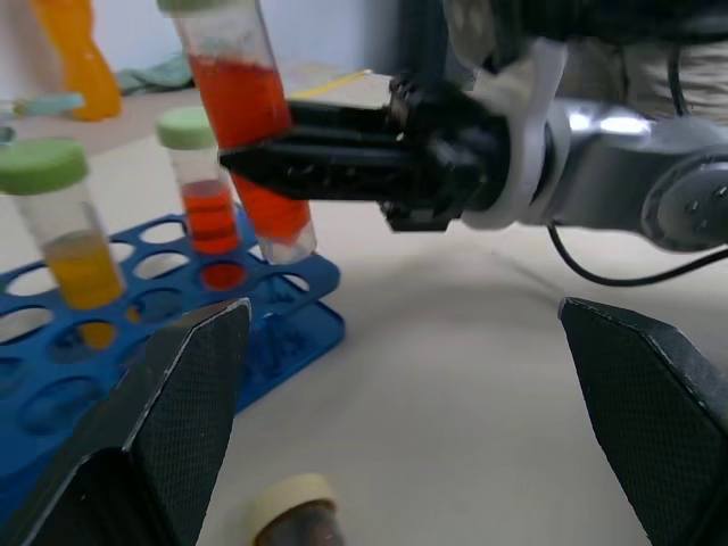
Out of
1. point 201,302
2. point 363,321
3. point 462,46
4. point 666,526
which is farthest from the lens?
point 363,321

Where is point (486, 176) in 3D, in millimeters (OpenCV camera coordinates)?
(47, -39, 181)

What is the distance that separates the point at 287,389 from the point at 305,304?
4.7 cm

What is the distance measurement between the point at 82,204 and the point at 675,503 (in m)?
0.217

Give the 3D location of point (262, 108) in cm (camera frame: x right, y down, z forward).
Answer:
(-3.7, -5.9, 16.2)

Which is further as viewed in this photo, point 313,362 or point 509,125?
point 313,362

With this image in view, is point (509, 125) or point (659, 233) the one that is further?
point (659, 233)

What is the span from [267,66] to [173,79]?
0.599m

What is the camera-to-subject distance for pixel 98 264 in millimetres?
206

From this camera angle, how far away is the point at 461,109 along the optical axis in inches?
7.15

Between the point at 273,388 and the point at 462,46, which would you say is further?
the point at 273,388

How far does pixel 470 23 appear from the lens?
167mm

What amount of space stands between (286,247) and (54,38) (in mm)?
525

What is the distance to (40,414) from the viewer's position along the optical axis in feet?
0.542

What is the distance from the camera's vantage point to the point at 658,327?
0.250 ft

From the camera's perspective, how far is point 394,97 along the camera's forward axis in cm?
20.1

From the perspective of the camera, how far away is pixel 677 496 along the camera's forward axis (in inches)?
2.56

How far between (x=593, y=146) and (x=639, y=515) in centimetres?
16.3

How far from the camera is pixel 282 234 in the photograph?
19.5 centimetres

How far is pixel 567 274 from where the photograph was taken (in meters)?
0.311

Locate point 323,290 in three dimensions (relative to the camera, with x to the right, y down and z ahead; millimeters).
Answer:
(-21, 8, 221)

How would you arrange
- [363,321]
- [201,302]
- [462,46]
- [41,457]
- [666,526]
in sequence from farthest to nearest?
[363,321], [201,302], [462,46], [41,457], [666,526]
